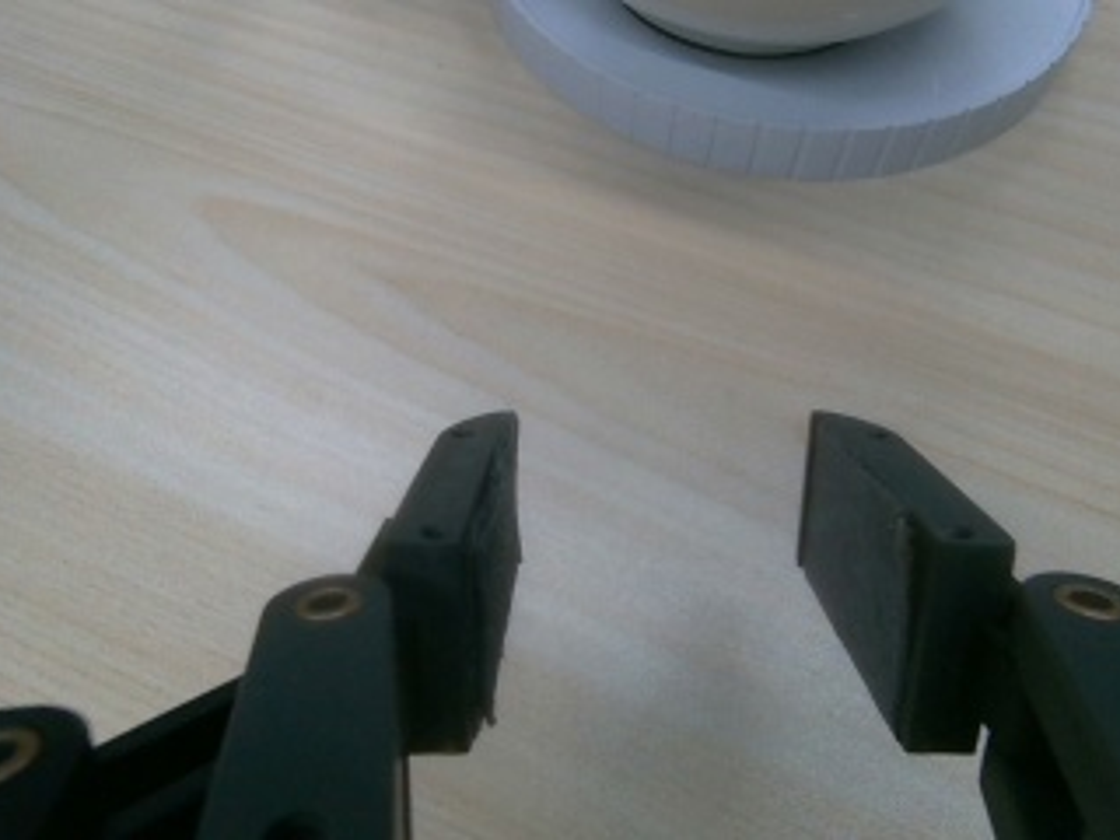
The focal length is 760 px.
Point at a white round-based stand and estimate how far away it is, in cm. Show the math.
Location: (862, 110)
Edge pixels: (558, 91), (1041, 91)
Apparent size = 1041 - 558 = 483 px
Actual size: about 11.8 cm
Depth = focal length * actual size / apparent size = 760 * 11.8 / 483 = 18.6 cm
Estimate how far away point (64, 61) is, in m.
0.196
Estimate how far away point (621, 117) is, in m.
0.184
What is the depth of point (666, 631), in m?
0.136
